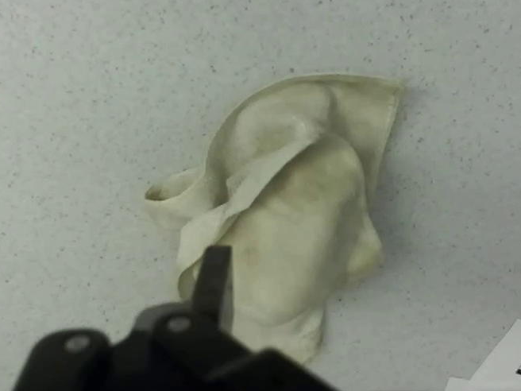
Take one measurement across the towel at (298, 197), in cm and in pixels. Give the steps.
True span ≈ 13.7 cm
Edges: (214, 136), (382, 257)
Span in the image = √((382 - 214)² + (257 - 136)²) = 207 px
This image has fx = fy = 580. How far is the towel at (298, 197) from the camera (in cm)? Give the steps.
Depth = focal length × true span / span in the image = 580 × 13.7 / 207 = 38.4 cm
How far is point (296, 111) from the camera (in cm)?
36.2
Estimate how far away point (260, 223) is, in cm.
35.6
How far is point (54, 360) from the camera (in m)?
0.10
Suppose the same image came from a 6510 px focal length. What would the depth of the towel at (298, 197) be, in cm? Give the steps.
Depth = focal length × true span / span in the image = 6510 × 13.7 / 207 = 430.9 cm
